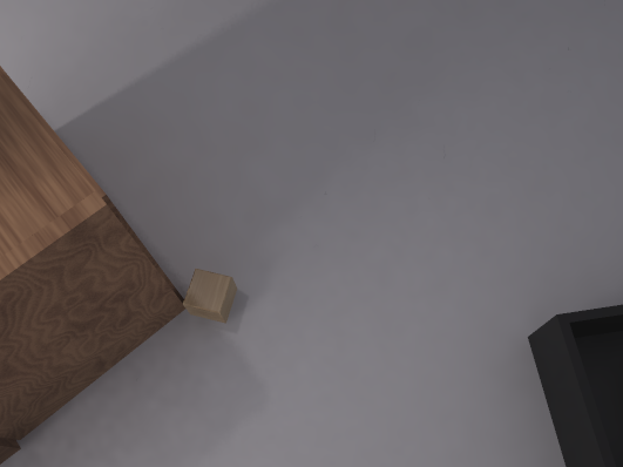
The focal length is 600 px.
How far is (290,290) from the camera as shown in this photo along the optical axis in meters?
0.568

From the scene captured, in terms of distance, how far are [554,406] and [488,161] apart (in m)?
0.250

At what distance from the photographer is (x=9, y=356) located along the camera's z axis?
40.9 cm

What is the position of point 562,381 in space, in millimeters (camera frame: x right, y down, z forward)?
(203, 120, 483)

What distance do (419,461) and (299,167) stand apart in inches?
12.01

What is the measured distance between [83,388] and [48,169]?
0.805ft

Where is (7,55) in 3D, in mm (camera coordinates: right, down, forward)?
(-350, -205, 689)

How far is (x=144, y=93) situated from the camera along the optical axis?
26.13 inches

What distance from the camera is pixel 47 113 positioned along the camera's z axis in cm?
65.6

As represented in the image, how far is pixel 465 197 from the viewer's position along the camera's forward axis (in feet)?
1.978

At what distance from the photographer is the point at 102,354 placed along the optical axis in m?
0.510

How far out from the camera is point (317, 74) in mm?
668

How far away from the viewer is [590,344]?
1.765 feet

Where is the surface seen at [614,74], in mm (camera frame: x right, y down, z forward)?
(334, -176, 659)

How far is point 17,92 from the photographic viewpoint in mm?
396
